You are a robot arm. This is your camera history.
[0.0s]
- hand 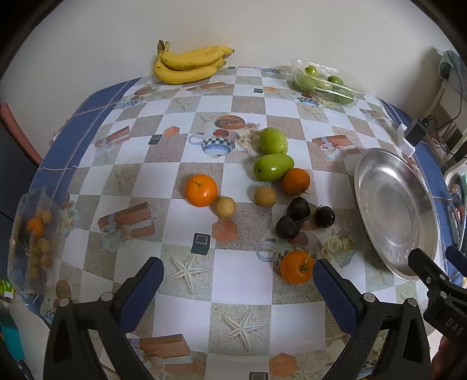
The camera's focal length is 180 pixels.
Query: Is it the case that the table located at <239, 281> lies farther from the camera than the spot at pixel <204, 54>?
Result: No
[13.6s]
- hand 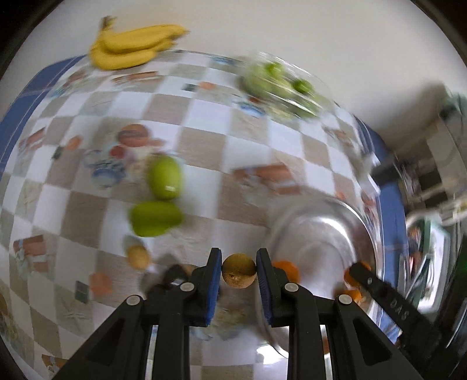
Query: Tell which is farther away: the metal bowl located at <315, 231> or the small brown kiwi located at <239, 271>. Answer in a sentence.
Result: As for the metal bowl located at <315, 231> and the small brown kiwi located at <239, 271>, the farther away is the metal bowl.
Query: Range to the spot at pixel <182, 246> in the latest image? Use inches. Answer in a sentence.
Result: The camera sees the spot at pixel <182, 246> in the latest image at a depth of 7.5 inches.
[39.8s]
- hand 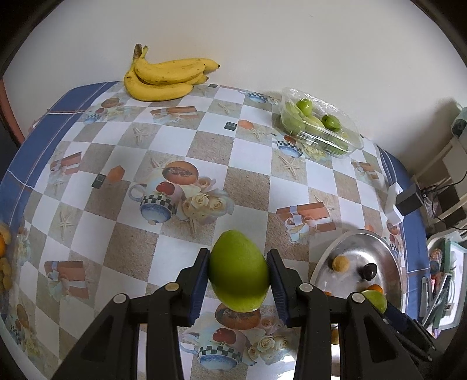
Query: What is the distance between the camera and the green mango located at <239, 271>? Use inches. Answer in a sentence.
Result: The camera sees the green mango located at <239, 271> at a depth of 3.9 inches.
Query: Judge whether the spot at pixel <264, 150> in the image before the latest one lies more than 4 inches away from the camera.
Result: Yes
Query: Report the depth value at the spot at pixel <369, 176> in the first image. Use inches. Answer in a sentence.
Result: The spot at pixel <369, 176> in the first image has a depth from the camera of 9.8 inches.
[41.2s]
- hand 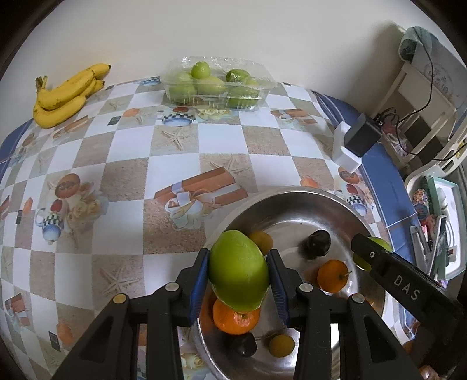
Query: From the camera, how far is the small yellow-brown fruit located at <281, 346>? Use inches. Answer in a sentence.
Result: From the lens, the small yellow-brown fruit located at <281, 346> is about 4.9 inches away.
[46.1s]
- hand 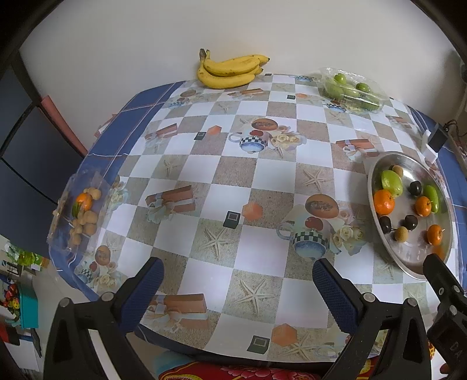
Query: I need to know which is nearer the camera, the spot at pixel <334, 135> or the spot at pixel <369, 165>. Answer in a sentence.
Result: Looking at the spot at pixel <334, 135> and the spot at pixel <369, 165>, the camera sits closer to the spot at pixel <369, 165>.
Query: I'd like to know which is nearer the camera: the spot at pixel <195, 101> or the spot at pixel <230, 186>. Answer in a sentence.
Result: When the spot at pixel <195, 101> and the spot at pixel <230, 186> are compared by distance to the camera, the closer is the spot at pixel <230, 186>.
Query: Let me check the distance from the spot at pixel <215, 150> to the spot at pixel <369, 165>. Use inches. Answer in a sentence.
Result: The estimated distance from the spot at pixel <369, 165> to the spot at pixel <215, 150> is 11.7 inches.
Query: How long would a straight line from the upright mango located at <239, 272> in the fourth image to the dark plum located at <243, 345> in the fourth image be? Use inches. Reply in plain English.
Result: Straight-line distance, the upright mango located at <239, 272> in the fourth image to the dark plum located at <243, 345> in the fourth image: 3.5 inches.
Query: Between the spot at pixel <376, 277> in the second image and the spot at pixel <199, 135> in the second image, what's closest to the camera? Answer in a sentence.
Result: Of the spot at pixel <376, 277> in the second image and the spot at pixel <199, 135> in the second image, the shallower in depth is the spot at pixel <376, 277> in the second image.
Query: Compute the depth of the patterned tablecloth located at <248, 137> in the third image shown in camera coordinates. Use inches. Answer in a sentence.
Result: The photo places the patterned tablecloth located at <248, 137> in the third image shown at a depth of 11.9 inches.
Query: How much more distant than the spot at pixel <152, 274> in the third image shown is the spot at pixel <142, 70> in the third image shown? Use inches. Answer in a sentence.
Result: The difference in camera distance, the spot at pixel <142, 70> in the third image shown minus the spot at pixel <152, 274> in the third image shown, is 3.1 inches.
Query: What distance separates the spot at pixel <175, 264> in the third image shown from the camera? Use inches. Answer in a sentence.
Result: Looking through the camera, the spot at pixel <175, 264> in the third image shown is about 7.7 inches away.
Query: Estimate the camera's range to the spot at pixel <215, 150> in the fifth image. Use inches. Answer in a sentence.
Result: The spot at pixel <215, 150> in the fifth image has a depth from the camera of 12.9 inches.
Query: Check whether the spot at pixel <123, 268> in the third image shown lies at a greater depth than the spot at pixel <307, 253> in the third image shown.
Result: No
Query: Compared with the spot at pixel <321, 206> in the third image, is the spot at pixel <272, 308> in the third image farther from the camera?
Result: No
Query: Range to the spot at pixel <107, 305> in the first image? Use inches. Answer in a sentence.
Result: The spot at pixel <107, 305> in the first image appears at a camera distance of 2.2 inches.
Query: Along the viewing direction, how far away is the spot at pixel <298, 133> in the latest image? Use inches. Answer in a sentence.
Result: From the lens, the spot at pixel <298, 133> in the latest image is about 12.5 inches away.
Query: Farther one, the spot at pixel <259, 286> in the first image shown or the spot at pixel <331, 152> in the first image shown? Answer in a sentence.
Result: From the camera's viewpoint, the farther of the spot at pixel <259, 286> in the first image shown and the spot at pixel <331, 152> in the first image shown is the spot at pixel <331, 152> in the first image shown.
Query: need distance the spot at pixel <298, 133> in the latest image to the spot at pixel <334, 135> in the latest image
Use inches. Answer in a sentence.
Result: Measured point to point, the spot at pixel <298, 133> in the latest image and the spot at pixel <334, 135> in the latest image are 3.1 inches apart.
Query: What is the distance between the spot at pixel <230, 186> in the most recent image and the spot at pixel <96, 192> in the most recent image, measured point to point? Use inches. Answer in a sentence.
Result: The vector from the spot at pixel <230, 186> in the most recent image to the spot at pixel <96, 192> in the most recent image has a length of 11.1 inches.
